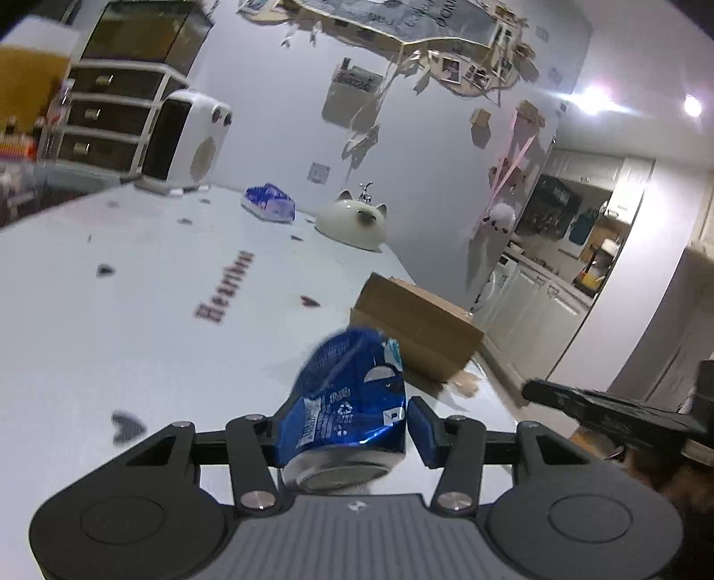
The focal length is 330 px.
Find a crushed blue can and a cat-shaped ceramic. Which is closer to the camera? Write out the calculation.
Crushed blue can: pixel (323, 448), depth ~ 12.7 cm
Cat-shaped ceramic: pixel (358, 224), depth ~ 75.6 cm
Compare the depths: 12.7 < 75.6
Closer to the camera: crushed blue can
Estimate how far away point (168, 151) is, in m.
0.523
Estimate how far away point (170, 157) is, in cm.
52.8
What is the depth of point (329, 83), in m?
0.748
